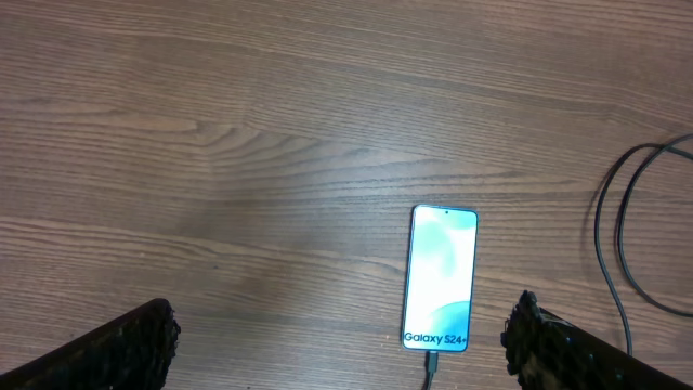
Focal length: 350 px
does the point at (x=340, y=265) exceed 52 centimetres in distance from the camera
No
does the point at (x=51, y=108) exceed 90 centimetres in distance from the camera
No
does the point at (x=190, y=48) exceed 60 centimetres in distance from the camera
No
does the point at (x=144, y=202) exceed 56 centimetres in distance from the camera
No
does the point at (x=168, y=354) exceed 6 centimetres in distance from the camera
Yes
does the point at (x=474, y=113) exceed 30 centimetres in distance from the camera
Yes
